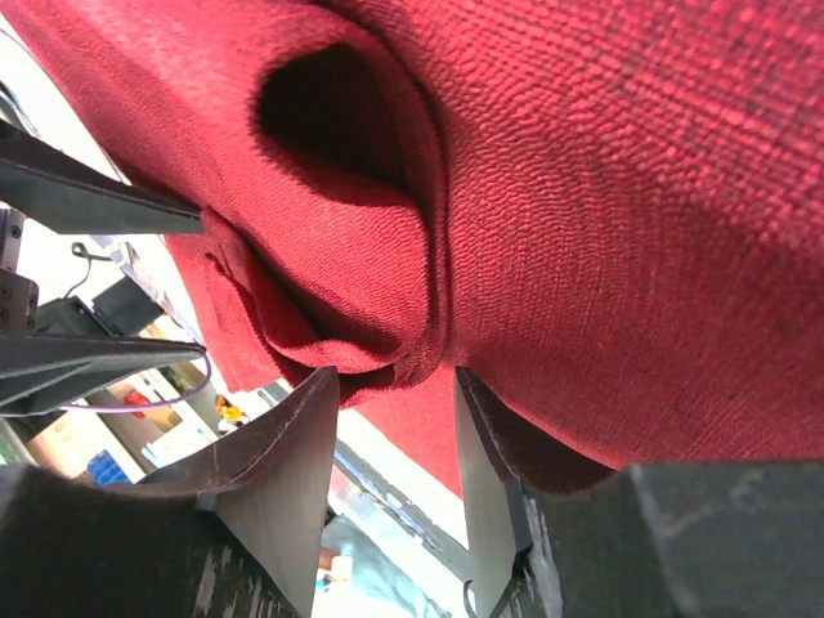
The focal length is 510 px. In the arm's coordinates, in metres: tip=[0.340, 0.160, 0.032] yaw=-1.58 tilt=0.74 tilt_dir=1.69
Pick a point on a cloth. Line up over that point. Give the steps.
Cloth: pixel (559, 198)
Going straight down, the gripper lands at: (412, 361)
Offset right in the picture ≈ 0.028 m
Offset up in the picture ≈ 0.077 m
Picture right, in the arm's axes = (cos(yaw), sin(yaw)) = (cos(-1.58), sin(-1.58)) = (-0.009, -1.000)
Picture up, in the arm's axes = (-sin(yaw), cos(yaw)) = (1.000, -0.009)
Move = offset right × picture right + offset up × picture up = 0.028 × (-0.009, -1.000) + 0.077 × (1.000, -0.009) = (0.077, -0.029) m
Target = tip + move = (0.340, 0.160) + (0.077, -0.029) = (0.417, 0.131) m
Length of the move = √(0.077² + (-0.029)²) = 0.082 m
Already lined up (within 0.02 m)? 0.082 ≥ 0.02, so no
